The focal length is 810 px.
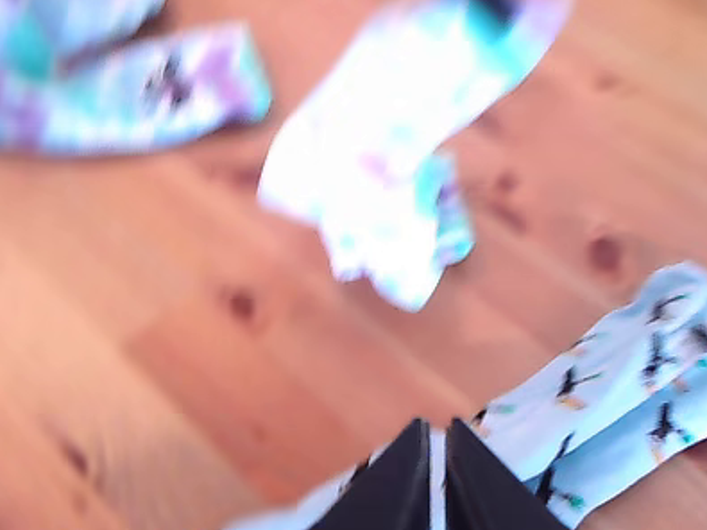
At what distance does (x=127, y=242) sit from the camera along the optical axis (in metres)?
0.41

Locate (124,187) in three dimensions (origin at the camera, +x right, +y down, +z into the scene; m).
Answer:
(-0.118, -0.040, 0.434)

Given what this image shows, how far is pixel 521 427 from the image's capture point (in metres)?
0.32

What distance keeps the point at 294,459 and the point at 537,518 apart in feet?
0.83

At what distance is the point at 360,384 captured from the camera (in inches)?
14.20

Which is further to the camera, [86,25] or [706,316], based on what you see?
[86,25]

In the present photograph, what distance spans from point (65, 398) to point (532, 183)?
0.26 meters

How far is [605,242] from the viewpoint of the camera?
411 millimetres

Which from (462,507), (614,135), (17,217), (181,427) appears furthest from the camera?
(614,135)

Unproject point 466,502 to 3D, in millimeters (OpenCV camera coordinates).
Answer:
(14, 30, 100)

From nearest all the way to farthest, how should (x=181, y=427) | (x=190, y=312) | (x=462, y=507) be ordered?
(x=462, y=507) → (x=181, y=427) → (x=190, y=312)

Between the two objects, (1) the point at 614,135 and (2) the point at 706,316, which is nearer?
(2) the point at 706,316

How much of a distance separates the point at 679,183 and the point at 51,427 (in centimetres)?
33.7

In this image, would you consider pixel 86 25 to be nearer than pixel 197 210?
No

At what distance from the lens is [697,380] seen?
339 mm

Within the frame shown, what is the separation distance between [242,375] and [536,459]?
0.447ft

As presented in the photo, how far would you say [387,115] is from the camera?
11.95 inches

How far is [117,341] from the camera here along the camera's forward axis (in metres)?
0.38

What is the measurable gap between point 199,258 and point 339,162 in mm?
137

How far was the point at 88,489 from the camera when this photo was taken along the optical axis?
0.33 m

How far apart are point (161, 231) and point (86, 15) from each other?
0.510 feet

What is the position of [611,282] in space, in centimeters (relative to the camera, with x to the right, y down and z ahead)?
(12.9, 0.8, 39.5)

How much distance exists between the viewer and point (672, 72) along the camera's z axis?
0.49 m
